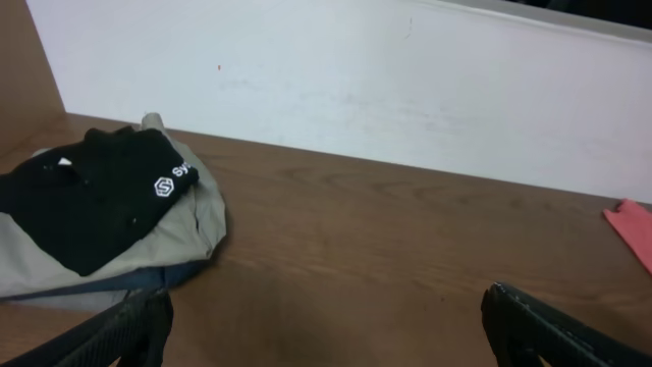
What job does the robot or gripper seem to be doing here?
It looks like it may be handling or folding clothes on a wooden surface, though nothing is being gripped in view.
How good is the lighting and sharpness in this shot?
The lighting is soft and somewhat dim, and the picture is reasonably clear.
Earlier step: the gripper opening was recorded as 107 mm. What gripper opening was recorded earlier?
The recorded gripper opening was 107 mm.
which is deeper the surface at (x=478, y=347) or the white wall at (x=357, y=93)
white wall at (x=357, y=93)
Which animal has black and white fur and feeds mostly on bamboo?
The giant panda
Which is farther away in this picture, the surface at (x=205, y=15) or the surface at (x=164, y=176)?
surface at (x=205, y=15)
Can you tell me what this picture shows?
A brown wooden surface with a pile of black, grey and dark blue fabric on the left, a bit of red fabric on the right, a white panel behind, and two dark gripper fingers at the bottom corners.
